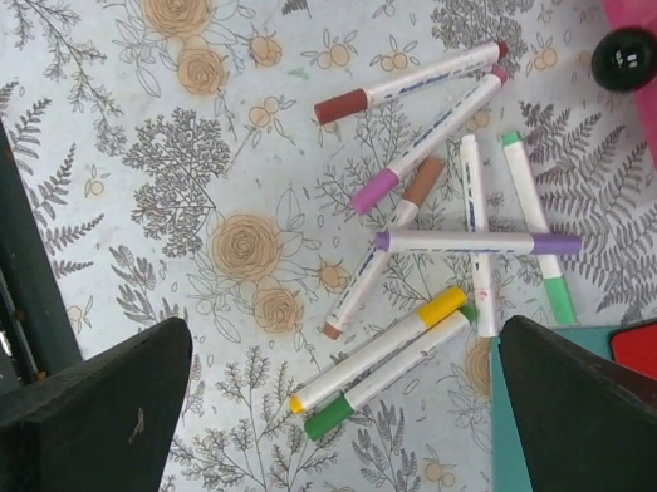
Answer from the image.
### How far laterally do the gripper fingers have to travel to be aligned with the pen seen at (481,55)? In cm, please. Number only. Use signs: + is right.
8.0

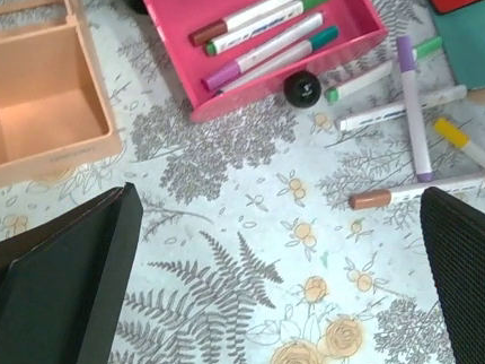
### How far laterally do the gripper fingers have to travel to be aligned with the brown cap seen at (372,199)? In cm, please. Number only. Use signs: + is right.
7.2

